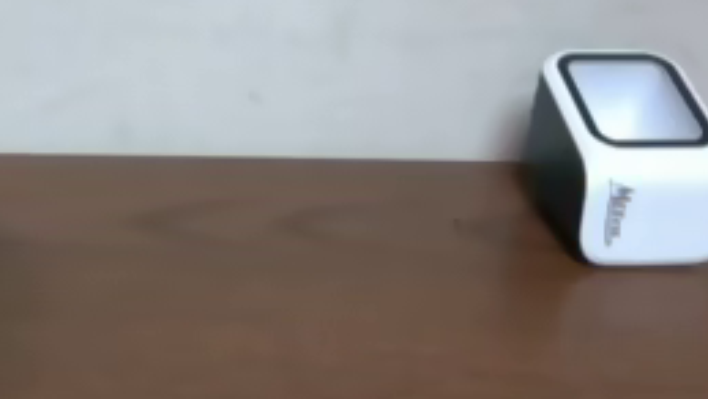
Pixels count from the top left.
The real-world distance between the spot at x=354, y=86 and the spot at x=405, y=28 is approximately 5 centimeters.
Measured from the camera, the spot at x=405, y=28 is 61 centimeters away.
The spot at x=422, y=304 sits 47 centimeters from the camera.
Relative to the camera, the spot at x=356, y=239 sits at a depth of 53 centimeters.
The range from the camera to the spot at x=332, y=364 is 42 centimeters.
The segment joining the spot at x=422, y=304 and the spot at x=567, y=170 has a length of 13 centimeters.
The spot at x=375, y=200 and the spot at x=356, y=239 sit about 6 centimeters from each other.
From the lens, the spot at x=354, y=86 is about 62 centimeters away.
